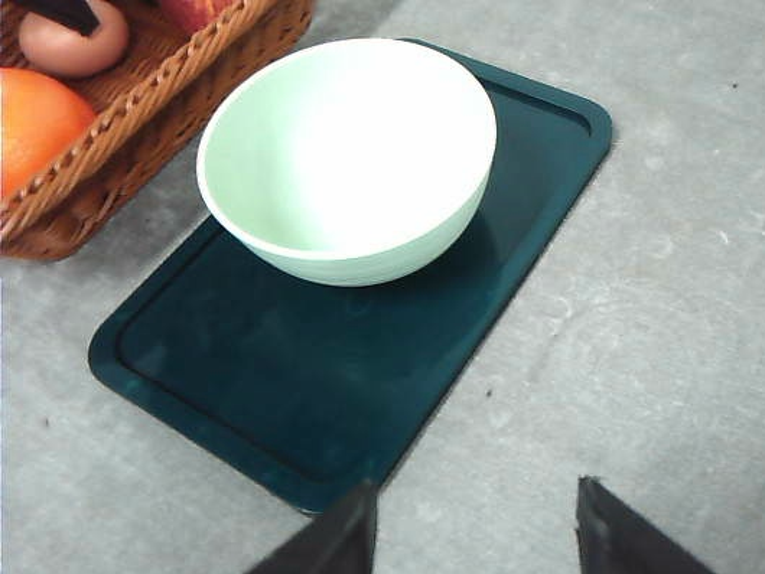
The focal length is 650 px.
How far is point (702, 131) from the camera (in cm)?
36.6
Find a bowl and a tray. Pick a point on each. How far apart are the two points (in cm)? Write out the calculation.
Bowl: pixel (344, 162), depth ~ 34.3 cm
Tray: pixel (306, 382), depth ~ 30.3 cm
Difference in the image plane ~ 11.4 cm
Depth difference = 34.3 - 30.3 = 4.0 cm
Straight-line distance = sqrt(difference in the image plane**2 + depth difference**2) = sqrt(11.4**2 + 4.0**2) = 12.1 cm
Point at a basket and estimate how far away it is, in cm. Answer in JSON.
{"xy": [155, 100], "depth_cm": 32.1}
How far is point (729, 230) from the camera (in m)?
0.333
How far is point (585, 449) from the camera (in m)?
0.283
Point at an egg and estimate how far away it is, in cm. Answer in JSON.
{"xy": [52, 46], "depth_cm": 37.7}
